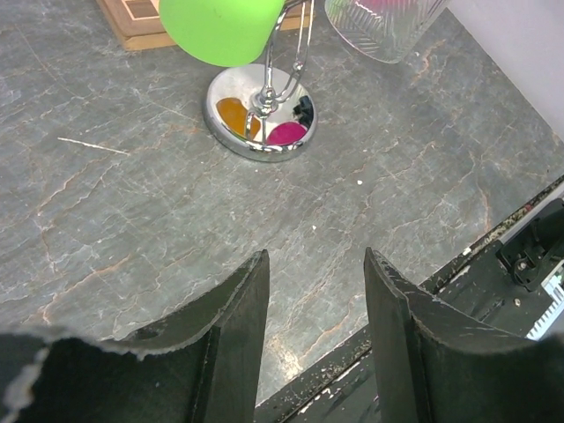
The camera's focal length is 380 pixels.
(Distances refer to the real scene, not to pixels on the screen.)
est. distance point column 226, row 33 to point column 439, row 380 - 26.3 centimetres
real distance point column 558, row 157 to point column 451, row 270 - 37.6 centimetres
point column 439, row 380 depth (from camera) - 5.6 centimetres
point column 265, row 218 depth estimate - 43.8 centimetres
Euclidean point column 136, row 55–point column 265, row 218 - 26.3 centimetres
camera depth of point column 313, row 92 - 54.7 centimetres
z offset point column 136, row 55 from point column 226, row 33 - 22.8 centimetres
